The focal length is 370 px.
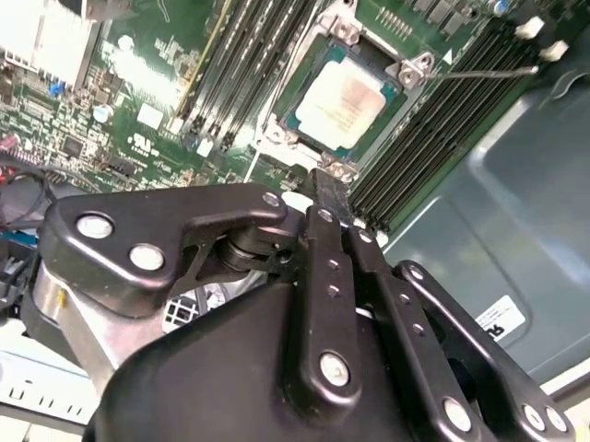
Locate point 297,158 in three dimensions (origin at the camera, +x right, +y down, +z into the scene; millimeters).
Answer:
(2, -38, 232)

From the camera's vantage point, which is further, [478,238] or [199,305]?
[199,305]

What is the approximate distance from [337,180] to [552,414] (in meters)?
0.110

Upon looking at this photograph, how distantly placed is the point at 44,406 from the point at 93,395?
37 mm

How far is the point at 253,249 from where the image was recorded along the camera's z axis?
0.109 meters

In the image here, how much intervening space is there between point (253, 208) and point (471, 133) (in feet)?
0.603

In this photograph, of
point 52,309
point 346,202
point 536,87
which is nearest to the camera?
point 52,309

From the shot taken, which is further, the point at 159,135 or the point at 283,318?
the point at 159,135

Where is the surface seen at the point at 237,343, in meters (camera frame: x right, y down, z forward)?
(-0.010, 0.022, 0.066)

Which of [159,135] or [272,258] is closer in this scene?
[272,258]

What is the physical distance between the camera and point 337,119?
219mm

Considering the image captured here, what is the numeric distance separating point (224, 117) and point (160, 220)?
15.6 centimetres

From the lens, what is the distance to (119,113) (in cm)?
22.4

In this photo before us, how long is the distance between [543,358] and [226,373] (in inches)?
5.54

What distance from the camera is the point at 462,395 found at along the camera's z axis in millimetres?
71

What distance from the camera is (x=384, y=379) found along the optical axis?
7.5 centimetres

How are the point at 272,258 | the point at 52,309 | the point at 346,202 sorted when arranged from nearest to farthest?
the point at 52,309, the point at 272,258, the point at 346,202

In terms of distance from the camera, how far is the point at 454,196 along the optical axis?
0.770ft

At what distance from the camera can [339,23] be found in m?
0.194

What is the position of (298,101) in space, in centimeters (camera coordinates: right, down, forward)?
(0.3, -7.0, 21.8)

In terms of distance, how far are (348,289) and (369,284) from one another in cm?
1.8

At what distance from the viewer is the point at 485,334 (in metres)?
0.104

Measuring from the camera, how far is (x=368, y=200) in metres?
0.254
